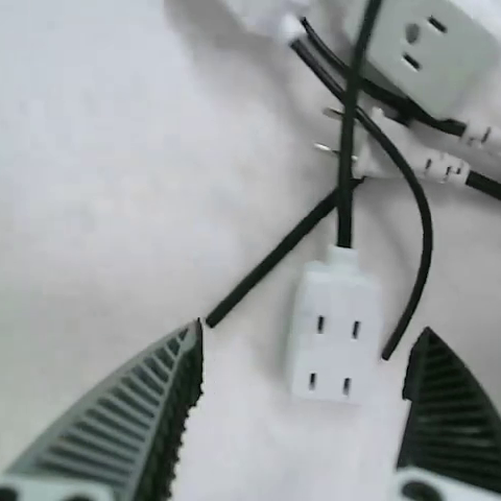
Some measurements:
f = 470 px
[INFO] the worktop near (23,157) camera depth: 17.0 cm
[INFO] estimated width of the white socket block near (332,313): 3.1 cm
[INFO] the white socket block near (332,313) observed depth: 16.2 cm
